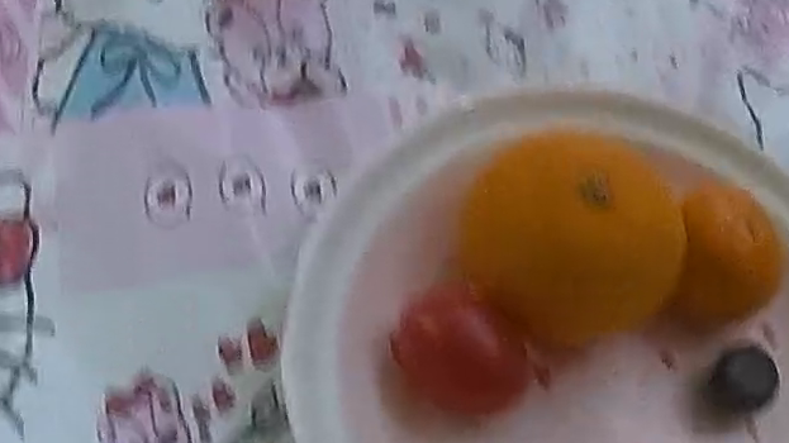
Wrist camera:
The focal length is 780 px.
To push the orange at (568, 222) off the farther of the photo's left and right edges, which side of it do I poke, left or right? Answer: right
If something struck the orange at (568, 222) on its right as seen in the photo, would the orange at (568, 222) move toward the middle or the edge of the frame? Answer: the middle
